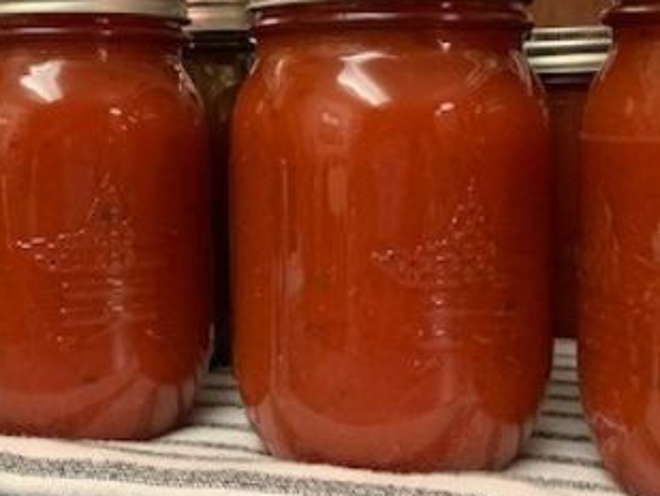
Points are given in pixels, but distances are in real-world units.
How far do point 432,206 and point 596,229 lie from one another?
6 centimetres

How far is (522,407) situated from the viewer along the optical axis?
506mm

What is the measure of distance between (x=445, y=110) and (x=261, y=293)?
10 centimetres

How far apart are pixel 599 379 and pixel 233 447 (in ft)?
0.48

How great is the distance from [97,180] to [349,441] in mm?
138

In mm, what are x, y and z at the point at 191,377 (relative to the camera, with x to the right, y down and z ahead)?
(-58, 53, 564)

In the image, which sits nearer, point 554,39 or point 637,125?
point 637,125

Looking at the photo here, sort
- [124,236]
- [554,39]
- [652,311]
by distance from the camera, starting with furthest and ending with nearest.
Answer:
[554,39], [124,236], [652,311]

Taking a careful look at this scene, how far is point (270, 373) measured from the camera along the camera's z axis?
507 mm

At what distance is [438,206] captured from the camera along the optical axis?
0.48 metres

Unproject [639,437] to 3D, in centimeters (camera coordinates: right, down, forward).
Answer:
(10, 6, 46)

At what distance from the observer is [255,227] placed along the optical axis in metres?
0.51

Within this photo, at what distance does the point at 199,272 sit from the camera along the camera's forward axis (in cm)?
56

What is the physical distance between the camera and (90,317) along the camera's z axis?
0.53 metres

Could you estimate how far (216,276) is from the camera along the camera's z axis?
0.64m

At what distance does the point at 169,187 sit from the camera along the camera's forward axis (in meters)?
0.54

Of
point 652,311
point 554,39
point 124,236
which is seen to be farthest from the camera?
point 554,39

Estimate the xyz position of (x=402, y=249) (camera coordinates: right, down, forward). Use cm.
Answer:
(2, 0, 48)

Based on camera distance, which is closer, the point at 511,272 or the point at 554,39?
the point at 511,272

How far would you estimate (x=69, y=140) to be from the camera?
0.52m

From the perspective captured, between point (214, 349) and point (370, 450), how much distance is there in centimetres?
18
